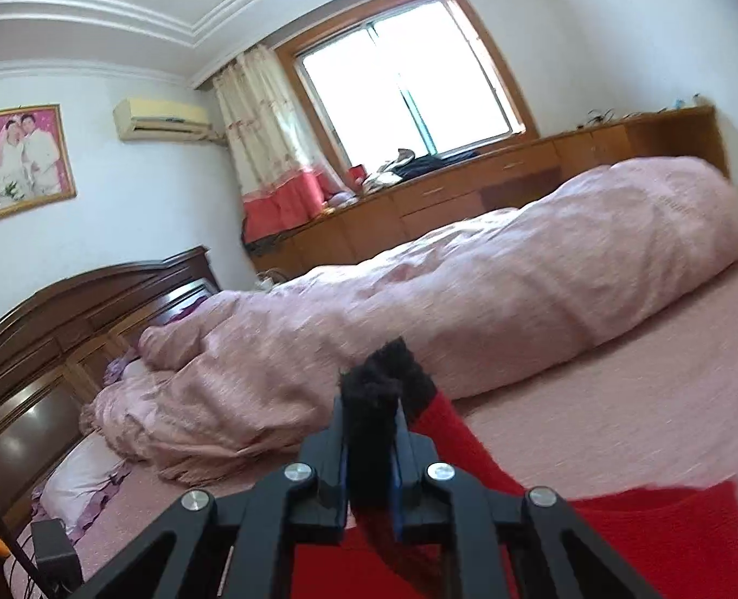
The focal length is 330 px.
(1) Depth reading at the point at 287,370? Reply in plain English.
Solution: Roughly 0.43 metres.
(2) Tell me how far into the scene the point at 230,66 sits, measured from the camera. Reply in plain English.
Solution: That's 2.16 metres.
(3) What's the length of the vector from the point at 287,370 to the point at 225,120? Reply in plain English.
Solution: About 2.68 metres.
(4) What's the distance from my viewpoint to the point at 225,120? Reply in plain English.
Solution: The camera is 2.29 metres from the point at 225,120.
